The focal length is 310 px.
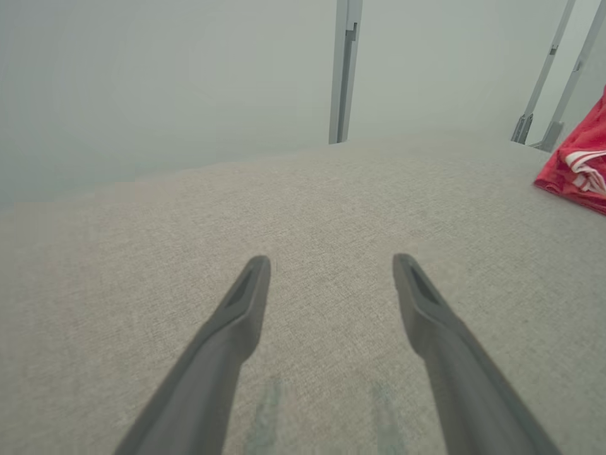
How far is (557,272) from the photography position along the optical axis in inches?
8.02

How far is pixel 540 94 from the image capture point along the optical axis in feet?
3.974

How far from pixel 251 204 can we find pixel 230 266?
83 mm

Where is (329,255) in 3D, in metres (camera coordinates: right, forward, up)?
(0.018, 0.210, -0.019)

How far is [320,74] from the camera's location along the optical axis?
0.703m

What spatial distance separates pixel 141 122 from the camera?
58.2cm

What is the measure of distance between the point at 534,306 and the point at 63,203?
1.209ft

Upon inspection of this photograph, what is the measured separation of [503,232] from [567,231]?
0.069 m

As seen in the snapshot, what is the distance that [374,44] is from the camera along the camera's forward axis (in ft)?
2.392

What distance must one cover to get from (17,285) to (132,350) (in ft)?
0.314

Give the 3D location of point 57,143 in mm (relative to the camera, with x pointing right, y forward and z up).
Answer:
(-395, 538, 136)

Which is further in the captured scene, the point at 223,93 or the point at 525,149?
the point at 223,93

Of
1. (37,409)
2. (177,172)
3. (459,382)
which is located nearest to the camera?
(459,382)

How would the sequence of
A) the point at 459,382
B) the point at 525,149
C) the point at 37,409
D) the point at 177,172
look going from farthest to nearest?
1. the point at 525,149
2. the point at 177,172
3. the point at 37,409
4. the point at 459,382

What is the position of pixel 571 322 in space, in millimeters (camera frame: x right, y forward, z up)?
(165, 169, -58)

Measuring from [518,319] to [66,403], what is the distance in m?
0.230

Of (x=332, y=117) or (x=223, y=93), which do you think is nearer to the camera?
(x=223, y=93)

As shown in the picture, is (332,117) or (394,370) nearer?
(394,370)

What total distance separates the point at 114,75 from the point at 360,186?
18.48 inches

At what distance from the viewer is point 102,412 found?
12.7cm

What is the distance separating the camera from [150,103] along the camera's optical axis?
575 millimetres

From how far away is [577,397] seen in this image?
13.4 centimetres

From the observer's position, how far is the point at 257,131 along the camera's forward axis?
69.8 centimetres
